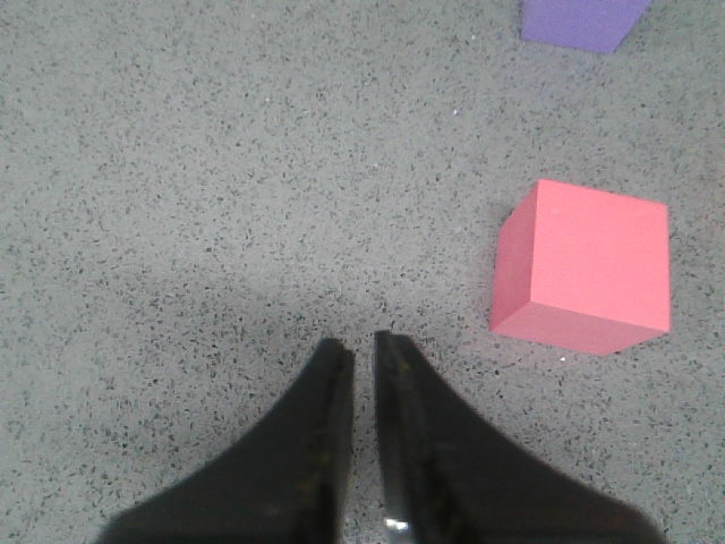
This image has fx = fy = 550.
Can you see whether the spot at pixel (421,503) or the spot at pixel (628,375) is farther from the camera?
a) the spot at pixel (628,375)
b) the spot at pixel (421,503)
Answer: a)
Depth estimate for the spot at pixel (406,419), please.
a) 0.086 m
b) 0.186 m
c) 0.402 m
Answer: a)
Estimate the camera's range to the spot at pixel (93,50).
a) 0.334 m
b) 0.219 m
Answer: a)
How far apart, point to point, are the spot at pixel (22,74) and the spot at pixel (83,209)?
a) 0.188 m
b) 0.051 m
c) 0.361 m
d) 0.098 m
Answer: d)
